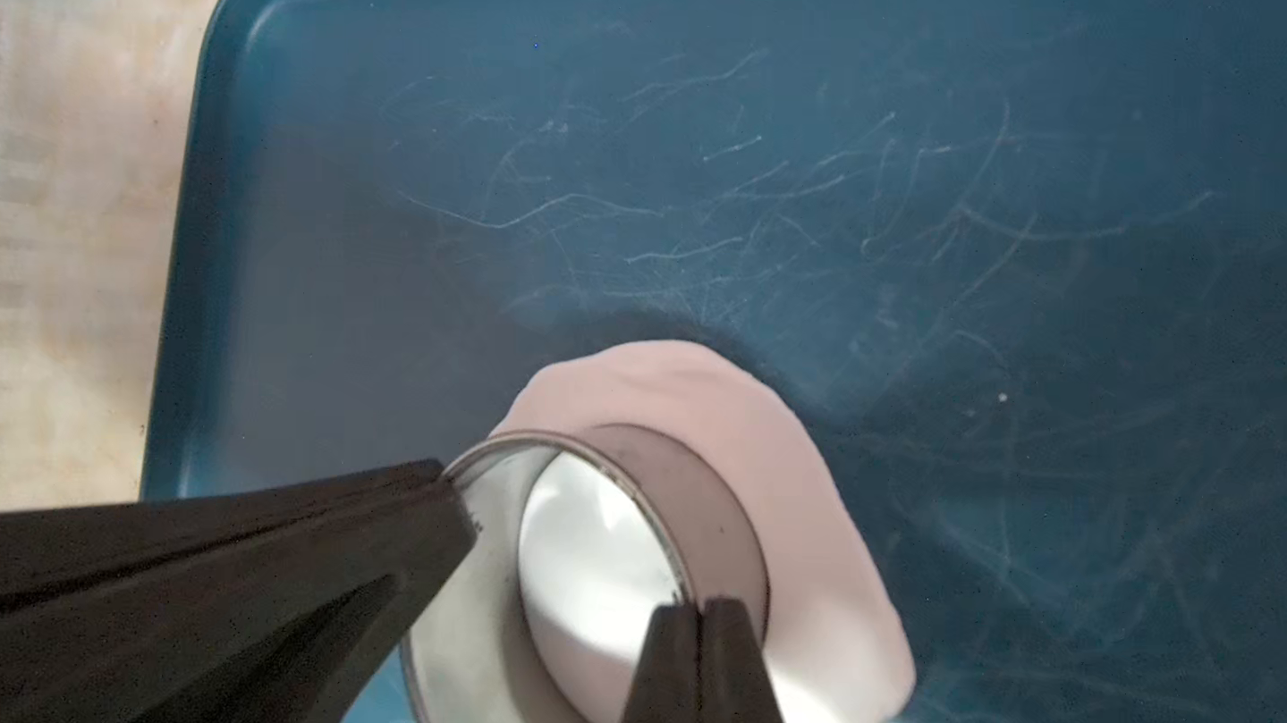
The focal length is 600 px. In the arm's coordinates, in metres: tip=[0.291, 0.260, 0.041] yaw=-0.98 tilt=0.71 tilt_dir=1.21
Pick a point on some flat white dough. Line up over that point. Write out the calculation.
Flat white dough: pixel (814, 524)
Spot straight below the gripper: (739, 608)
Error right in the image ~ 0.013 m
Error up in the image ~ 0.014 m
Image right, in the arm's axes = (cos(yaw), sin(yaw)) = (cos(-0.98), sin(-0.98)) = (0.557, -0.830)
Image up, in the arm's axes = (-sin(yaw), cos(yaw)) = (0.830, 0.557)
Move = error right * image right + error up * image up = 0.013 * (0.557, -0.830) + 0.014 * (0.830, 0.557) = (0.019, -0.003) m
Target = tip + move = (0.291, 0.260) + (0.019, -0.003) = (0.310, 0.257) m
Distance to move = sqrt(0.019**2 + (-0.003)**2) = 0.019 m
Already lined up (within 0.02 m)? 0.019 < 0.02, so yes
